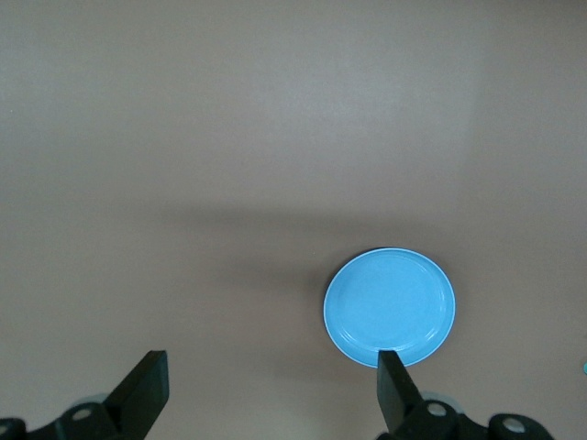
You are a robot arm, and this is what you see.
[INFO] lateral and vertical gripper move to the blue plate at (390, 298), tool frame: Right by 15.5 centimeters, down by 8.7 centimeters.
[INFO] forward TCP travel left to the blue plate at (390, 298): 38.1 centimeters.
